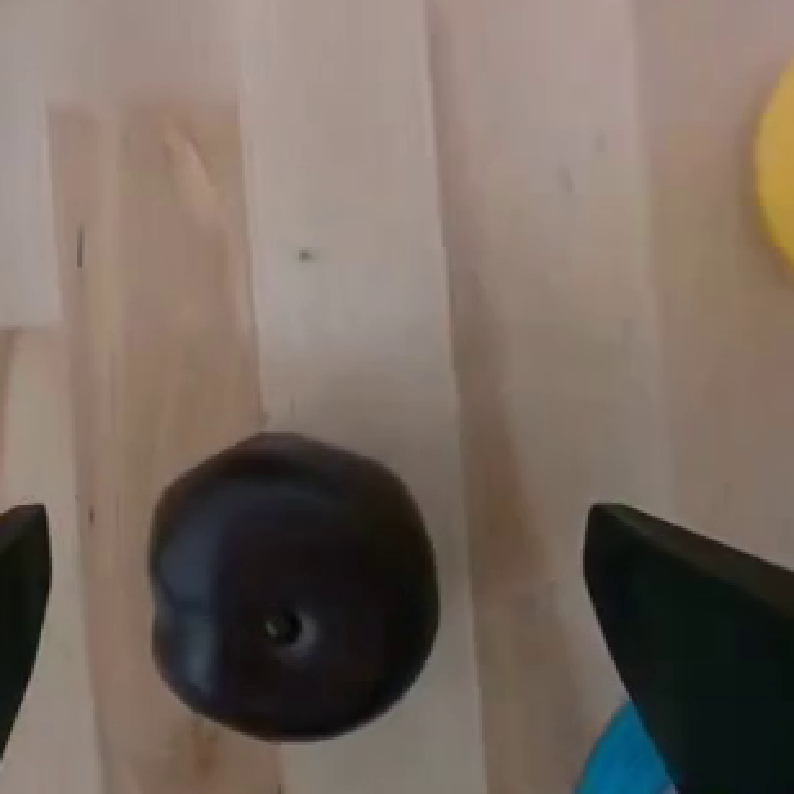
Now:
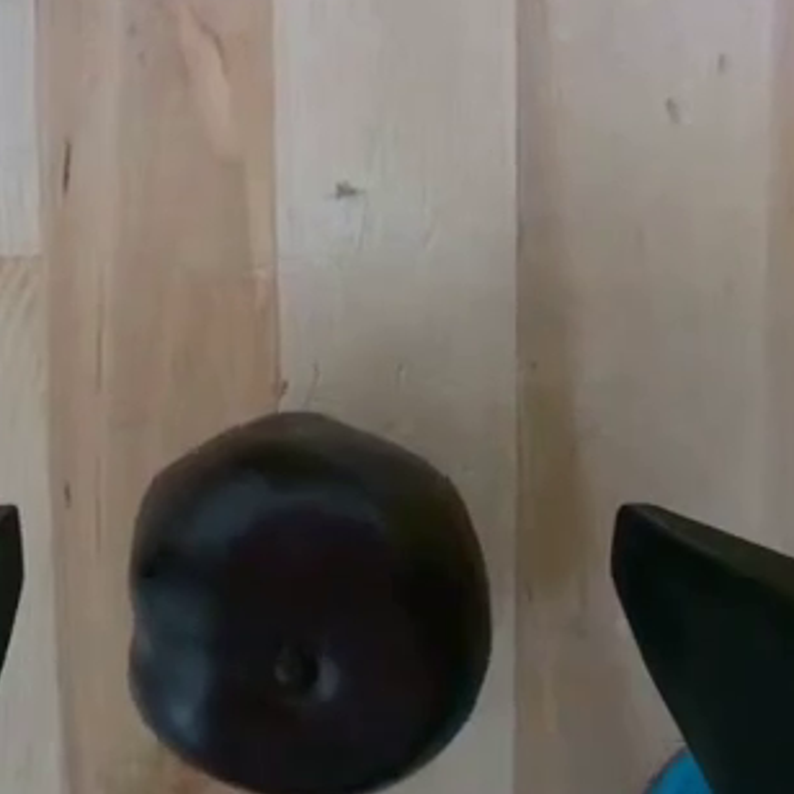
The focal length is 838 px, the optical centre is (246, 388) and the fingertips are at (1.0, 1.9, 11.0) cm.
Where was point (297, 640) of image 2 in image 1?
[282, 600]
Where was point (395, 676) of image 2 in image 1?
[360, 626]
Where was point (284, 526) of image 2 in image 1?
[270, 518]
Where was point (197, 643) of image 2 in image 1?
[204, 613]
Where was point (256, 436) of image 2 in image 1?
[245, 450]
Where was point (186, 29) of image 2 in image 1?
[170, 134]
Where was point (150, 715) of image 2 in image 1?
[171, 677]
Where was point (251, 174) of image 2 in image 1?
[230, 247]
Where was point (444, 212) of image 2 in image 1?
[385, 270]
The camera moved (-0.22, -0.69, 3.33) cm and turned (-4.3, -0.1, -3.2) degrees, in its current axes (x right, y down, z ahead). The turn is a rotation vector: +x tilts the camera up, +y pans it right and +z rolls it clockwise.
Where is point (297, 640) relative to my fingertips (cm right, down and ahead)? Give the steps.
In image 1: (282, 600)
Lens distortion: small
With the camera's turn undone = (282, 600) rotated by (4.3, 0.1, 3.2) degrees = (273, 536)
Disparity in y = 536 - 640 = -104 px
Pixels from centre = 536 - 388 = 148 px
Depth = (focal length * move down - pixels from centre * move ahead) / disparity = (838 * (-0.69) - 148 * 3.33) / (-104) = (-578.22 - 492.84) / (-104) = -1071.06 / (-104) = 10.3 cm
Right of the camera = (x - centre x) * depth / focal length = (297 - 246) * 10.3 / 838 = 0.6 cm
Down from the camera = (y - centre y) * depth / focal length = (640 - 388) * 10.3 / 838 = 3.1 cm
Offset = (right, down, depth) - fingertips = (0.6, 3.1, 10.3) - (1.0, 1.9, 11.0) = (-0.4, 1.2, -0.7) cm
Would the fingertips close on that exact spot? yes
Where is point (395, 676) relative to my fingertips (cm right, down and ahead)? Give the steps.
In image 1: (360, 626)
Lens distortion: small
With the camera's turn undone = (360, 626) rotated by (4.3, 0.1, 3.2) degrees = (348, 565)
Disparity in y = 565 - 676 = -111 px
Pixels from centre = 565 - 388 = 177 px
Depth = (focal length * move down - pixels from centre * move ahead) / disparity = (838 * (-0.69) - 177 * 3.33) / (-111) = (-578.22 - 589.41) / (-111) = -1167.63 / (-111) = 10.5 cm
Right of the camera = (x - centre x) * depth / focal length = (395 - 246) * 10.5 / 838 = 1.9 cm
Down from the camera = (y - centre y) * depth / focal length = (676 - 388) * 10.5 / 838 = 3.6 cm
Offset = (right, down, depth) - fingertips = (1.9, 3.6, 10.5) - (1.0, 1.9, 11.0) = (0.9, 1.7, -0.5) cm
Would the fingertips close on that exact spot? maybe
